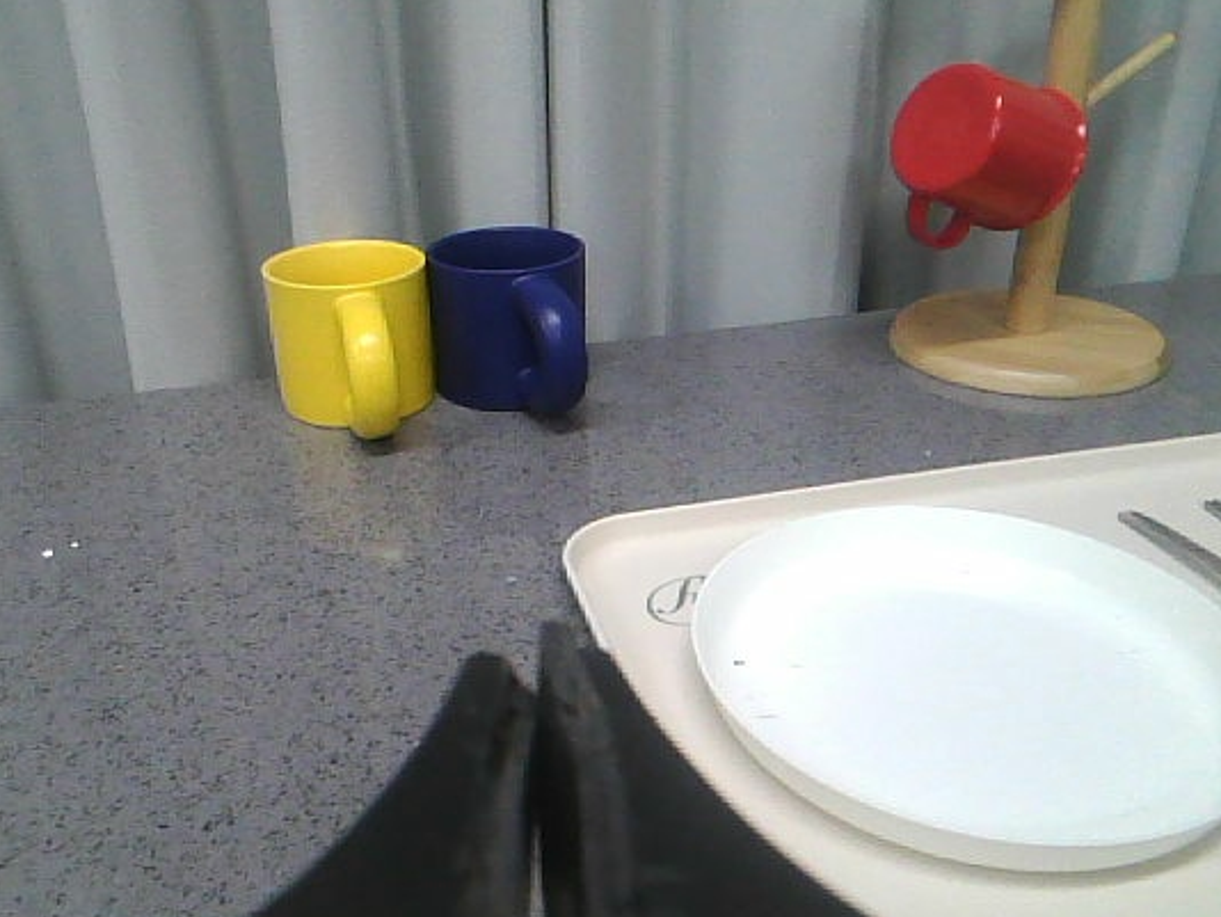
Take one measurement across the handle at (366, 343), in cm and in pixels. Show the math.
True size ~ 7.4 cm
Endpoints: (360, 292), (377, 438)
Size in pixels = sqrt((377 - 360)**2 + (438 - 292)**2) = 147 px
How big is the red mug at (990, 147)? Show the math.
True size ~ 8.6 cm
Endpoints: (970, 62), (1010, 227)
Size in pixels = sqrt((1010 - 970)**2 + (227 - 62)**2) = 170 px
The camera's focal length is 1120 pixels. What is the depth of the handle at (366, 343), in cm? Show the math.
Depth = focal length * true size / size in pixels = 1120 * 7.4 / 147 = 56.4 cm
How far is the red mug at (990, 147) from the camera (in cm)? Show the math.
Depth = focal length * true size / size in pixels = 1120 * 8.6 / 170 = 56.7 cm
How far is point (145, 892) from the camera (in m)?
0.328
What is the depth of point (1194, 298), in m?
0.729
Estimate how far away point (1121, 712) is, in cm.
37.4
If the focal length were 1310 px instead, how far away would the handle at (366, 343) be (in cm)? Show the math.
Depth = focal length * true size / size in pixels = 1310 * 7.4 / 147 = 65.9 cm
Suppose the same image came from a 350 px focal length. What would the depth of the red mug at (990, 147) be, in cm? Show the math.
Depth = focal length * true size / size in pixels = 350 * 8.6 / 170 = 17.7 cm
